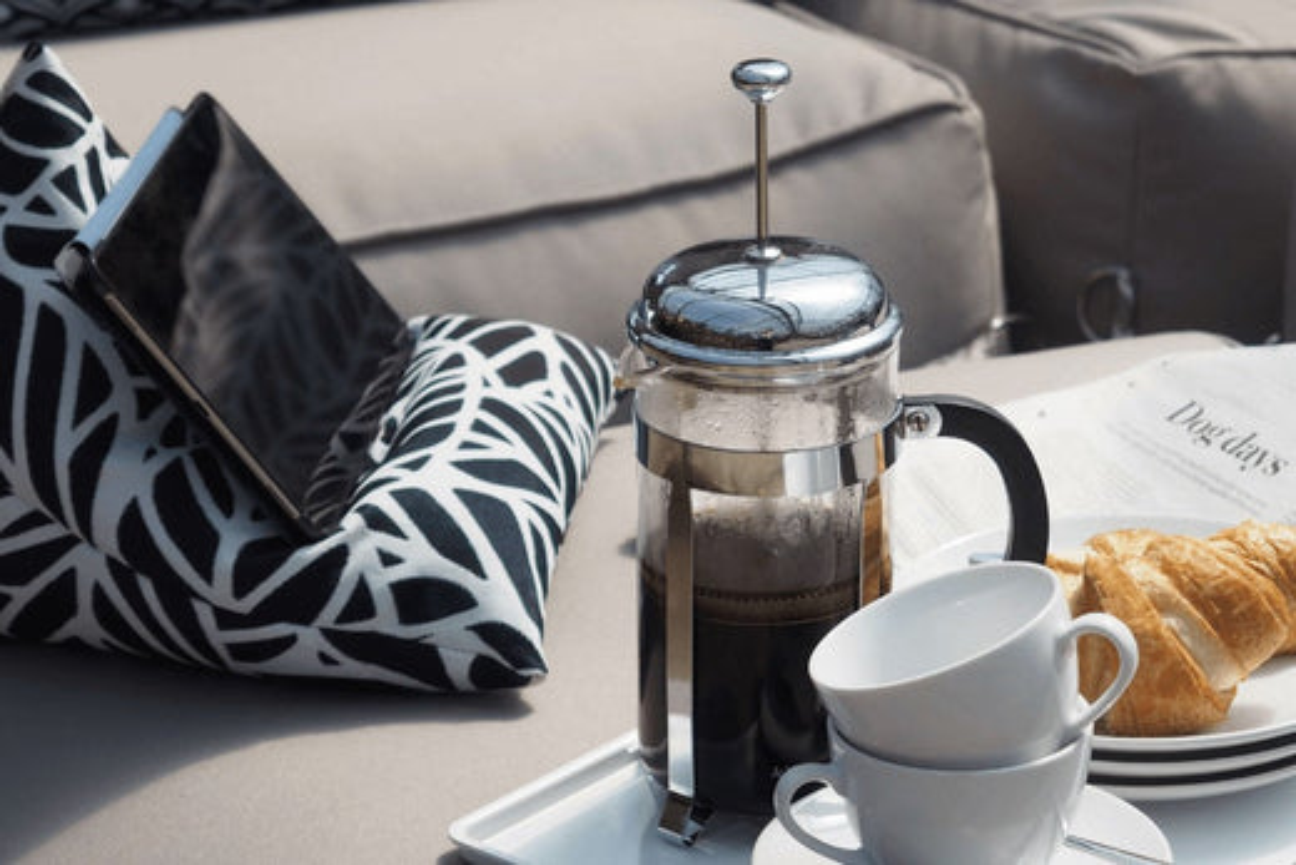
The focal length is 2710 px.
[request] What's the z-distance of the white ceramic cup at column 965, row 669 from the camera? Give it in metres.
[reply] 0.922 m
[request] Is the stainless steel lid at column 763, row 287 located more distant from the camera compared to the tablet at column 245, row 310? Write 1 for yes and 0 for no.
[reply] 0
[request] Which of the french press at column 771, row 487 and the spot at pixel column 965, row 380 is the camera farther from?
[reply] The spot at pixel column 965, row 380
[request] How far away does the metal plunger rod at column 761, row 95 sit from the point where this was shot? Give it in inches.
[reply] 41.2 in
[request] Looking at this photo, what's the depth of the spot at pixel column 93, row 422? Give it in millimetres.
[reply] 1198 mm
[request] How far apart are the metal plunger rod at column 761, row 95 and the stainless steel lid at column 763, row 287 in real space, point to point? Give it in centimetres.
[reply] 8.3 cm
